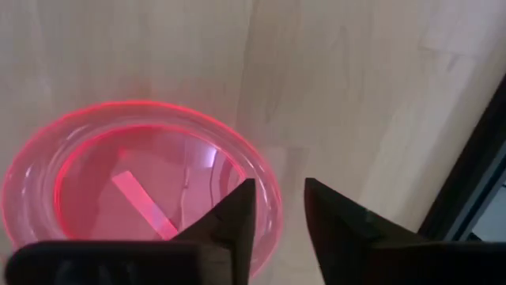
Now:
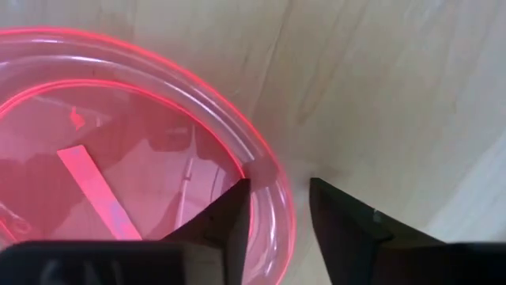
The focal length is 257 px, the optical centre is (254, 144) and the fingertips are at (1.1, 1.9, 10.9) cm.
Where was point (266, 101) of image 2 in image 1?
[242, 113]
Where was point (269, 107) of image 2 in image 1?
[245, 116]
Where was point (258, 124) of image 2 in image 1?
[241, 130]
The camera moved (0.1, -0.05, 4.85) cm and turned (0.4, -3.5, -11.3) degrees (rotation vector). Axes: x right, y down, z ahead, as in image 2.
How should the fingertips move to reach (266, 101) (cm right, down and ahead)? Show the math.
In image 1: (242, 113)
Lens distortion: small
Without the rotation = (242, 113) rotated by (-0.4, 3.5, 11.3) degrees = (264, 115)
Parallax in y = 115 - 101 = 14 px
Pixels from centre = 115 - 144 = -29 px
Depth = (focal length * move down - pixels from centre * move ahead) / parallax = (257 * (-0.05) - (-29) * 4.85) / 14 = (-12.85 - (-140.65)) / 14 = 127.8 / 14 = 9.1 cm
Right of the camera = (x - centre x) * depth / focal length = (266 - 254) * 9.1 / 257 = 0.4 cm
Down from the camera = (y - centre y) * depth / focal length = (101 - 144) * 9.1 / 257 = -1.5 cm
From the fingertips = (right, down, depth) - fingertips = (0.4, -1.5, 9.1) - (1.1, 1.9, 10.9) = (-0.7, -3.4, -1.8) cm
Would the fingertips close on that exact spot? no
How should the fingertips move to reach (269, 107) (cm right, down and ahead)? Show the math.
In image 1: (245, 116)
Lens distortion: small, but the shift is too small to rely on once the turn is undone
Estimated depth ~ 9.4 cm
Right of the camera = (x - centre x) * depth / focal length = (269 - 254) * 9.4 / 257 = 0.5 cm
Down from the camera = (y - centre y) * depth / focal length = (107 - 144) * 9.4 / 257 = -1.4 cm
From the fingertips = (right, down, depth) - fingertips = (0.5, -1.4, 9.4) - (1.1, 1.9, 10.9) = (-0.6, -3.3, -1.5) cm
Would the fingertips close on that exact spot? no
